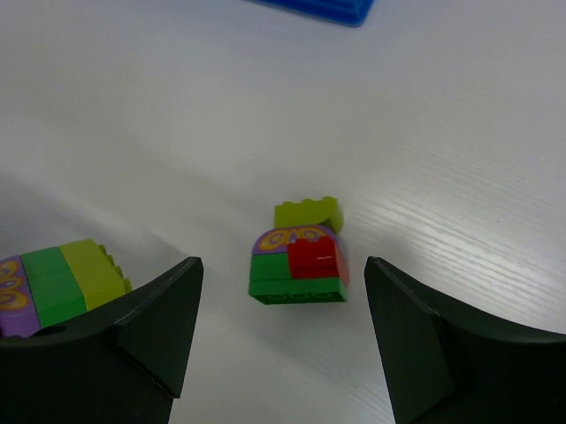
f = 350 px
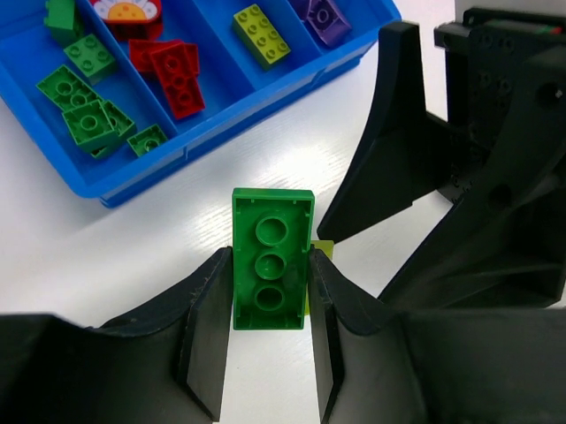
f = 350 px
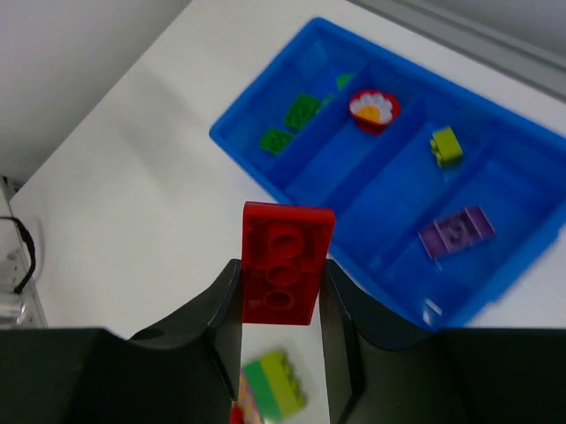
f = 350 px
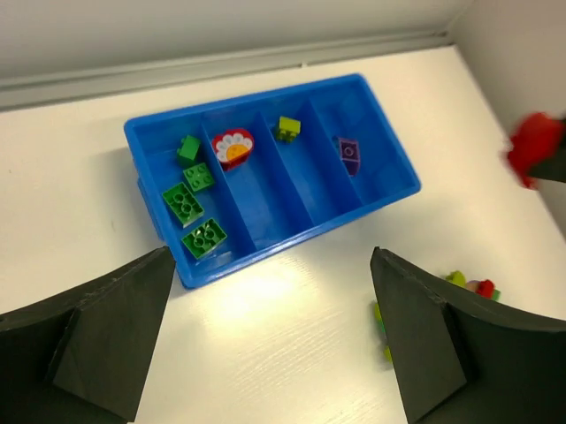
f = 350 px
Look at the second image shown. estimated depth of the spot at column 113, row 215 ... 12.7 inches.
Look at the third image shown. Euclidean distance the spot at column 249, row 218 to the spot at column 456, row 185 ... 11.7 inches.
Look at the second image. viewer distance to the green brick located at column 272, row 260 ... 5.6 inches.
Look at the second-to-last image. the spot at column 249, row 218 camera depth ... 4.7 inches.
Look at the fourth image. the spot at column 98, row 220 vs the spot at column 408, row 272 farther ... The spot at column 98, row 220.
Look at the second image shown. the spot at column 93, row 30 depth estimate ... 12.6 inches.
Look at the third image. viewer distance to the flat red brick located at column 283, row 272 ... 5.4 inches.
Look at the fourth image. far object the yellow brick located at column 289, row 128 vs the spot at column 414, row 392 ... The yellow brick located at column 289, row 128.
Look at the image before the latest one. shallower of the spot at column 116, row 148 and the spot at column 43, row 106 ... The spot at column 116, row 148.
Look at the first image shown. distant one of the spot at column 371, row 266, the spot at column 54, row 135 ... The spot at column 54, row 135.
